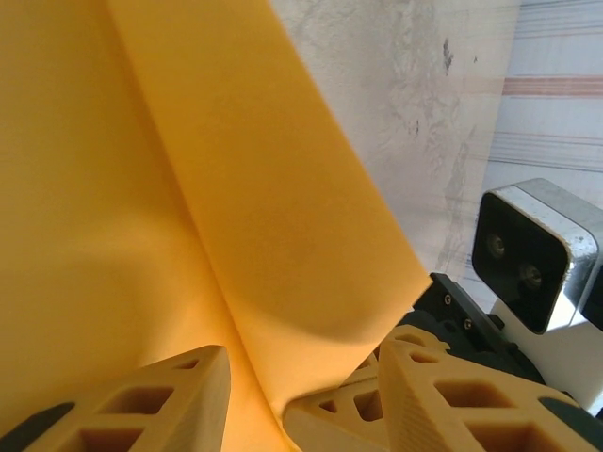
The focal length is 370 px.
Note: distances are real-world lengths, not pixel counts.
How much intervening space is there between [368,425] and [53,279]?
10.2cm

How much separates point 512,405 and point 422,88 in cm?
23.3

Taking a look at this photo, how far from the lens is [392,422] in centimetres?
8.3

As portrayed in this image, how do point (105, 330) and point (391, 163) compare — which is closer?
point (105, 330)

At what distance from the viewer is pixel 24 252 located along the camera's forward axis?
0.246 ft

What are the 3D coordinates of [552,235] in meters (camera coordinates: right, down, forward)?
(0.078, 0.004, 0.112)

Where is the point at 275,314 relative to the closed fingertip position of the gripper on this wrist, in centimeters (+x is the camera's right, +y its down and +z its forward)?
(-0.7, -1.0, 0.3)

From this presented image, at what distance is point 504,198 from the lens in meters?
0.129

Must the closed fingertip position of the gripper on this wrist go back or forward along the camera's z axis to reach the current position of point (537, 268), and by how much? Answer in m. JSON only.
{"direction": "forward", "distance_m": 0.027}

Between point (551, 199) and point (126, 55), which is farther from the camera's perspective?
point (551, 199)

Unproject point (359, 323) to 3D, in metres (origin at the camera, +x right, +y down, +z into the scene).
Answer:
(0.016, 0.026, 0.094)

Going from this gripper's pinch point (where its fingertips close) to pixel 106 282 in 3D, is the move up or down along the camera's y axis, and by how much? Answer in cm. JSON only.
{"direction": "up", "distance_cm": 1.9}

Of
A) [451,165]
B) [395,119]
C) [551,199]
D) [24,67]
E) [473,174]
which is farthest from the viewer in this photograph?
[473,174]

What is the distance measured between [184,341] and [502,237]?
11.6cm

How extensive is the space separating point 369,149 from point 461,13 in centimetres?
18.1

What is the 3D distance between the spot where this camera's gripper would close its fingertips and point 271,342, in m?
0.012

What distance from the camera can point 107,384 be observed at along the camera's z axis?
0.071m

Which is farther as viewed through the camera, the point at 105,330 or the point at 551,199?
the point at 551,199

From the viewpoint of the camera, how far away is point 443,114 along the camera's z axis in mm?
307

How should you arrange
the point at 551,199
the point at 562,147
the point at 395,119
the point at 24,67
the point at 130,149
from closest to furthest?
the point at 24,67 < the point at 130,149 < the point at 551,199 < the point at 395,119 < the point at 562,147

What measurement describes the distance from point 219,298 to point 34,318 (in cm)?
5.4

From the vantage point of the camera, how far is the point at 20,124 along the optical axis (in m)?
0.070

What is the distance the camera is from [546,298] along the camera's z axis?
119 millimetres

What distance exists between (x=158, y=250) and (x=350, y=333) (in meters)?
0.057

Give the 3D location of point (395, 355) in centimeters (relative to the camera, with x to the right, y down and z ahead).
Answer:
(2.1, 2.9, 8.0)

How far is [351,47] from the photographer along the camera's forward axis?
0.540ft

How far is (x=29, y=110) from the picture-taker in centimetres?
7.1
